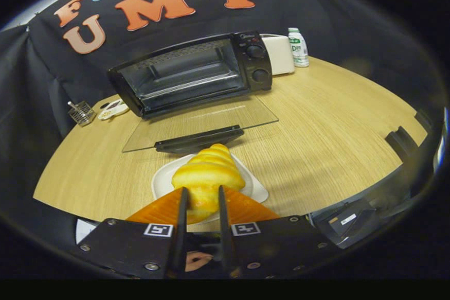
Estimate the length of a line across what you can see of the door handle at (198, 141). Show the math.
True span ≈ 14.5 cm
Edge pixels: (157, 151), (244, 132)
Span in pixels = √((244 - 157)² + (151 - 132)²) = 89 px
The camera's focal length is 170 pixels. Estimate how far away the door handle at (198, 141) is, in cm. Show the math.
Depth = focal length · true span / span in pixels = 170 · 14.5 / 89 = 27.7 cm
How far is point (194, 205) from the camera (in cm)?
13.5
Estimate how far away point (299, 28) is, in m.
0.677
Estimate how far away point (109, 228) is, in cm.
6.7
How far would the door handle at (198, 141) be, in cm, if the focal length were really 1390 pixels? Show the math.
Depth = focal length · true span / span in pixels = 1390 · 14.5 / 89 = 226.5 cm
